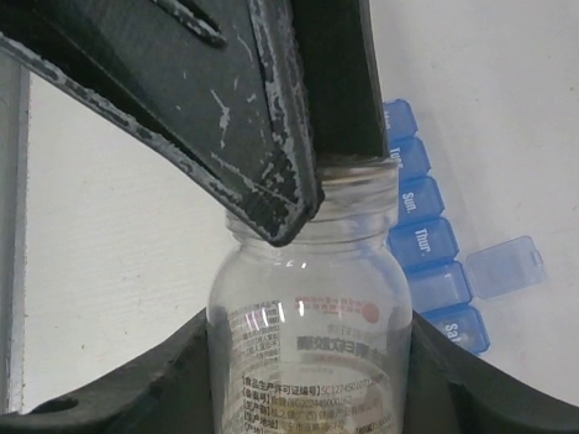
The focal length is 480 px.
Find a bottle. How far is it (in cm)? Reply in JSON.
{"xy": [309, 318], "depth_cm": 10.2}
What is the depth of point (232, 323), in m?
0.109
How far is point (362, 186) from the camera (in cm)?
9.8
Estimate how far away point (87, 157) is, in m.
0.347
